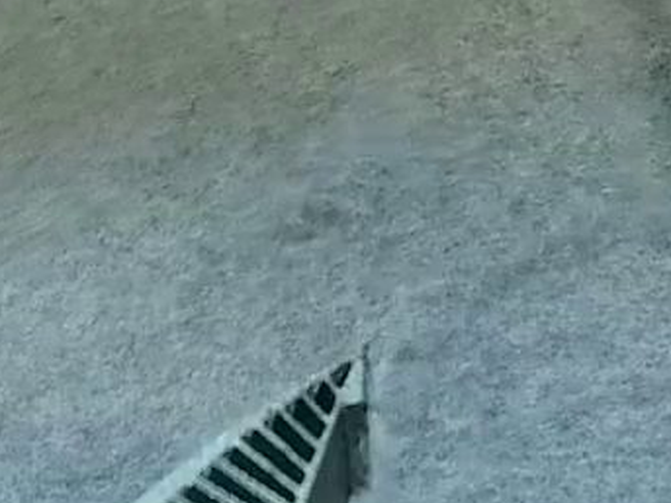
Measured point to point, point (114,53) and the grey carpet at (259,171) are 123 mm apart.
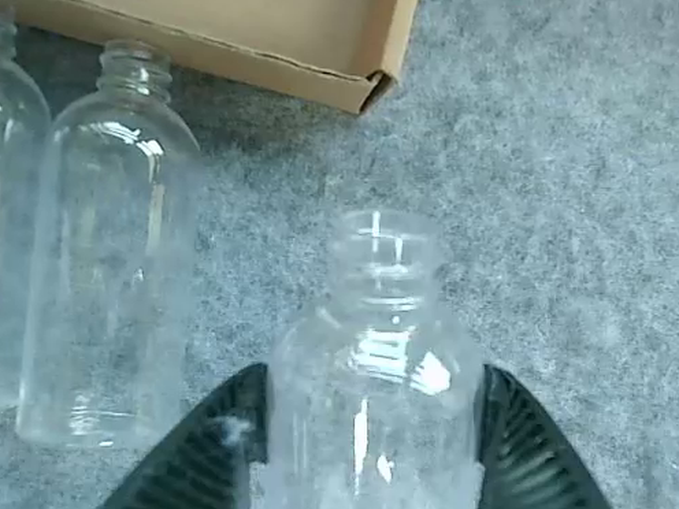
Measured point to point, point (112,398) and the cardboard box at (394,19) are 140 mm apart.
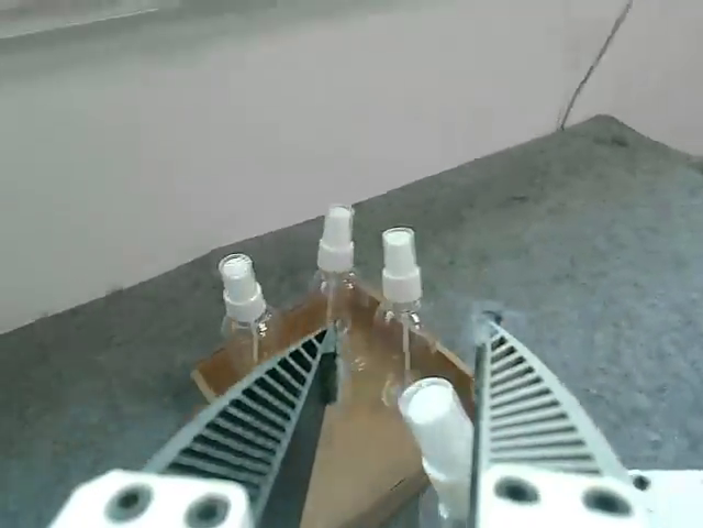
Measured point to point, the box at (374,461) and point (529,135) are 501 mm apart.
